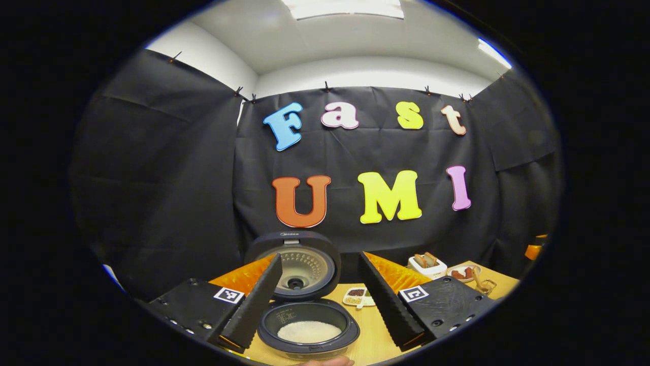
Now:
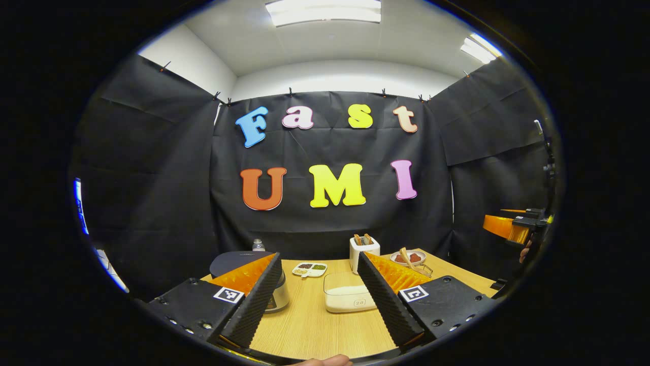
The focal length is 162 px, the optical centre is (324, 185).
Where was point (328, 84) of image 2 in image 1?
[365, 79]
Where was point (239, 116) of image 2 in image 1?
[268, 114]
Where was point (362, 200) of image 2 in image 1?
[418, 213]
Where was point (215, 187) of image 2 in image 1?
[240, 199]
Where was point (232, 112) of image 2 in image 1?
[258, 109]
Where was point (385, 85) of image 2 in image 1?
[426, 82]
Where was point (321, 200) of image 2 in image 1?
[373, 214]
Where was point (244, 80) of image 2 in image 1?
[267, 78]
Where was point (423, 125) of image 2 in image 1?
[471, 127]
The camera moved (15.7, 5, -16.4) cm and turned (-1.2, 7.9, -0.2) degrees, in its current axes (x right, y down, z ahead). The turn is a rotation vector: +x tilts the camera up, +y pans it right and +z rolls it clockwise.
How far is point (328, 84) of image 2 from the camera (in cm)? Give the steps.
In image 1: (365, 79)
Lens distortion: too large to triangulate
Depth by eye ≈ 123.4 cm
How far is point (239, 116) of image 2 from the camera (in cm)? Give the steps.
In image 1: (268, 114)
Lens distortion: too large to triangulate
Depth by eye ≈ 105.7 cm
